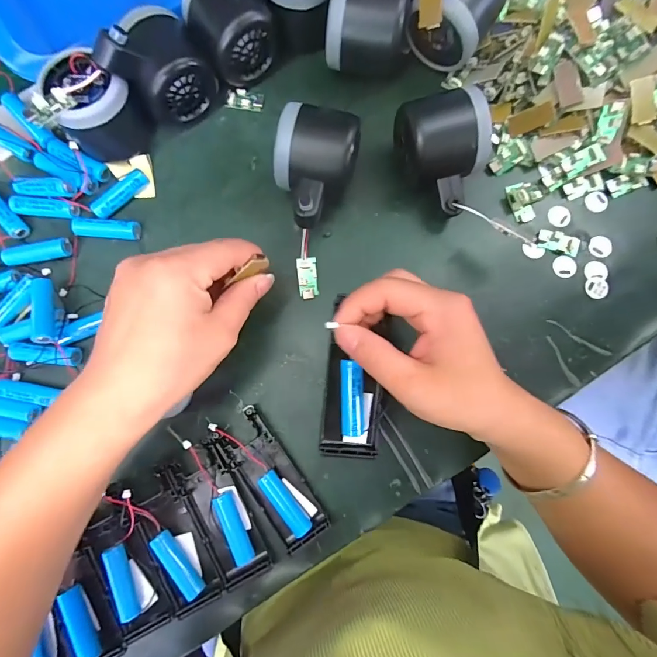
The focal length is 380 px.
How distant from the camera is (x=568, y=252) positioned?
0.296m

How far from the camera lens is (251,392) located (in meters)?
0.293

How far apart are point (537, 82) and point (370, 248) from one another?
0.172 m

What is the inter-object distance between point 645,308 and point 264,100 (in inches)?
13.43

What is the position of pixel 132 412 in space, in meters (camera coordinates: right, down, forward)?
(-0.095, 0.041, 0.182)

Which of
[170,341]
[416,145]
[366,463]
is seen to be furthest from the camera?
[366,463]

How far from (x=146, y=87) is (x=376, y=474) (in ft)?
1.063

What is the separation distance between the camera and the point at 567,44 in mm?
272

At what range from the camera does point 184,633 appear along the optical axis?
0.282m

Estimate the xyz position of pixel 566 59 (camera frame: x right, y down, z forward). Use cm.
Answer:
(17.0, -19.3, 27.4)

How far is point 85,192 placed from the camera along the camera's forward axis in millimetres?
298

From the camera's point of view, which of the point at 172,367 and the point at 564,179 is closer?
the point at 172,367

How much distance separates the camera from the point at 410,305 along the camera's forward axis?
0.196 m

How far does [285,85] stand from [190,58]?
76 mm

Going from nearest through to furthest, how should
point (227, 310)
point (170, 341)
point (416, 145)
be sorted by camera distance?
point (170, 341), point (227, 310), point (416, 145)

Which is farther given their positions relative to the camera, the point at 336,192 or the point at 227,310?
the point at 336,192

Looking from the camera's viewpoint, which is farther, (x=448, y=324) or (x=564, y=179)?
(x=564, y=179)

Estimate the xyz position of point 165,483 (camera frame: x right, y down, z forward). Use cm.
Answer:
(-12.0, 11.4, 27.7)

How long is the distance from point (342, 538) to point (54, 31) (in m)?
0.481

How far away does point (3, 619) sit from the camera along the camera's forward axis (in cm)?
17.0

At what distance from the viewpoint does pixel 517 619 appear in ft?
0.637

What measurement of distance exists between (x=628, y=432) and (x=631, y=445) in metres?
0.020

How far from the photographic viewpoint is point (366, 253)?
12.23 inches
